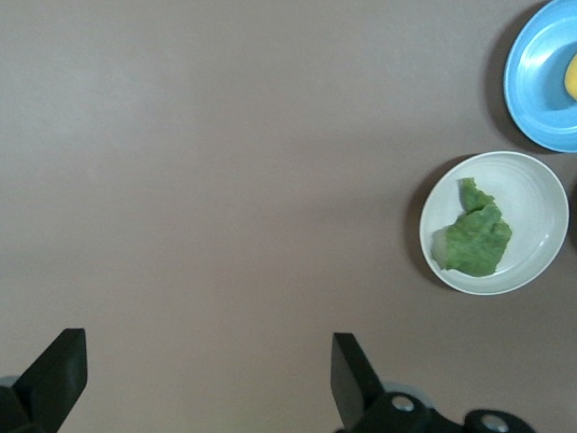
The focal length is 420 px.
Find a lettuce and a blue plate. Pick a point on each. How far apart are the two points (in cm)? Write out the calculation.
Lettuce: at (472, 240), depth ≈ 54.5 cm
Blue plate: at (534, 83), depth ≈ 52.7 cm
Offset across the image ≈ 21.4 cm
Depth offset = 54.5 − 52.7 = 1.8 cm
Total distance = √(offset across the image² + depth offset²) = √(21.4² + 1.8²) = 21.5 cm
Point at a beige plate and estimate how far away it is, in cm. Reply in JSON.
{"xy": [534, 196], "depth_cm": 56.0}
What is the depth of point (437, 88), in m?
0.536
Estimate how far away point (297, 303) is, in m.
0.594
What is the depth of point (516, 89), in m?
0.523
